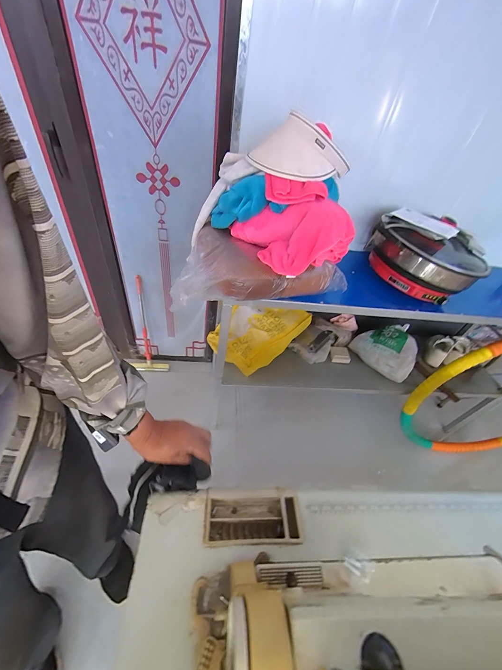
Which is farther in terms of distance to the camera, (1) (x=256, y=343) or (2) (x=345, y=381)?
(2) (x=345, y=381)

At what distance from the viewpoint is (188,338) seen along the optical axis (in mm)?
1596

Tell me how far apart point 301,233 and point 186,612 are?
2.521 ft

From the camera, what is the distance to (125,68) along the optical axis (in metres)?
0.81

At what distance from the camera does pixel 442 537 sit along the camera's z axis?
525 mm

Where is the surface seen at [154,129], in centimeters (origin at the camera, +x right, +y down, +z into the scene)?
(-33.0, -70.6, 91.1)

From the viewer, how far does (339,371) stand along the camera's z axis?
4.291 feet

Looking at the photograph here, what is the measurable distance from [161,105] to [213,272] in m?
0.63

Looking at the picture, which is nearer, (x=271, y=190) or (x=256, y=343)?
(x=271, y=190)

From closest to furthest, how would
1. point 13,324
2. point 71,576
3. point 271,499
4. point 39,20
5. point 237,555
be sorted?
point 13,324, point 237,555, point 271,499, point 39,20, point 71,576

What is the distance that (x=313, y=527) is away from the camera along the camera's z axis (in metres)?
0.50

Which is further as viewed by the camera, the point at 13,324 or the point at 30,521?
the point at 30,521

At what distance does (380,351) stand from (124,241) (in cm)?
128.2

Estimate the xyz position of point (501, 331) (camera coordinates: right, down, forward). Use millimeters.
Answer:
(1570, -22, 1676)

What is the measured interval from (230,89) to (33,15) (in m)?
0.56

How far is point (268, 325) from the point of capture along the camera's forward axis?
114.0 centimetres

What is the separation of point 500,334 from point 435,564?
1.75 m

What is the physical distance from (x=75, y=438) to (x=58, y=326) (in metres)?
0.38

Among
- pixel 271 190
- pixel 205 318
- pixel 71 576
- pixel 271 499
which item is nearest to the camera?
pixel 271 499

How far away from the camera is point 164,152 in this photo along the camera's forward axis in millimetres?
961

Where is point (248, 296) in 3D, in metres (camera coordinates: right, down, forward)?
(-0.008, -0.109, 0.755)

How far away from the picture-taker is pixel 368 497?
1.821 ft

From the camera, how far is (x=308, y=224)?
0.66m
